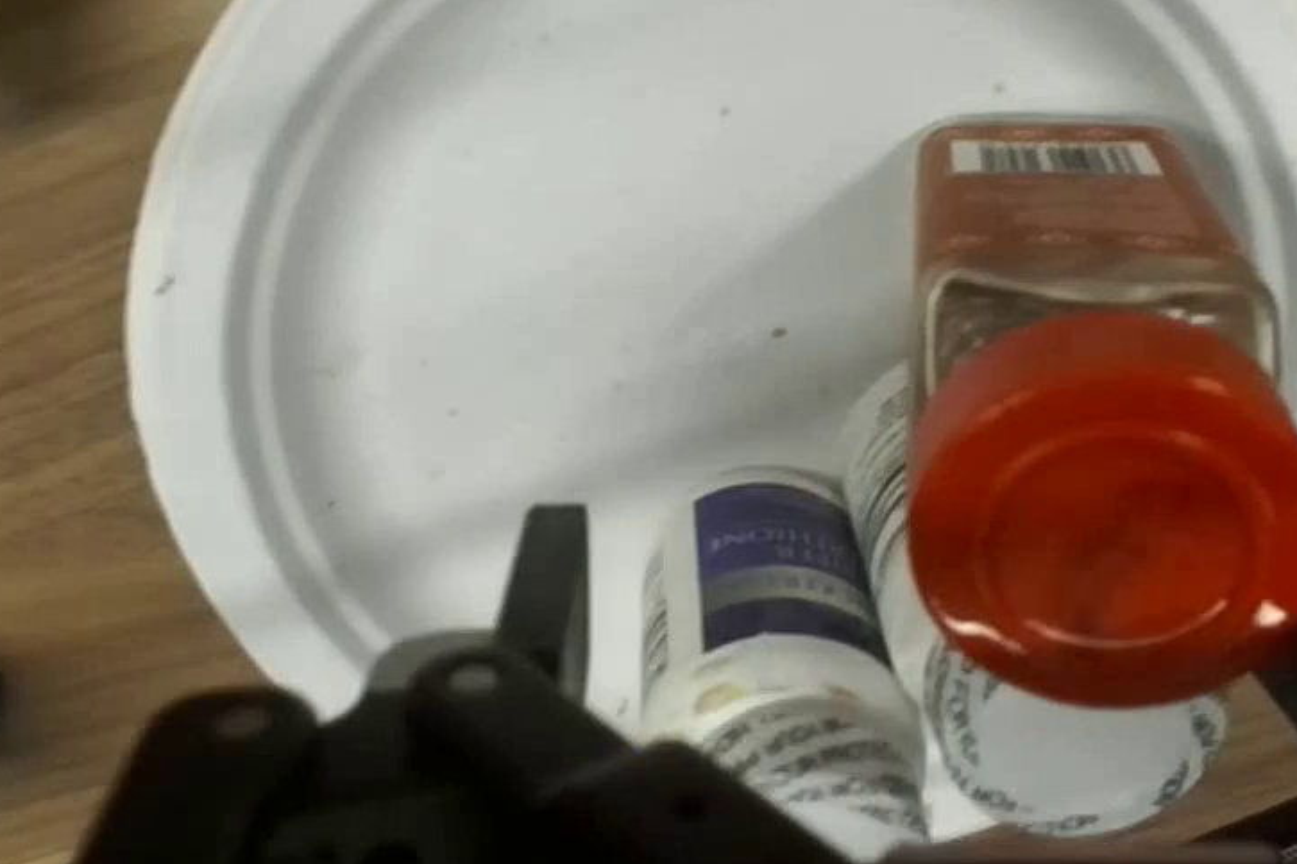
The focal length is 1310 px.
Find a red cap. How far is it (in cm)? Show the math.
Location: (1124, 516)
Endpoints: (1122, 313), (1122, 705)
Span in the image = 705 - 313 = 392 px
Actual span: about 4.2 cm
Depth = focal length * actual span / span in the image = 1310 * 4.2 / 392 = 14.0 cm
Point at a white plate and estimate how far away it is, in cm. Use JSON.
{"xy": [526, 233], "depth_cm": 23.5}
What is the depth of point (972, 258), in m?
0.174
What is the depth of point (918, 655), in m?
0.192
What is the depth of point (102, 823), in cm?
9.7
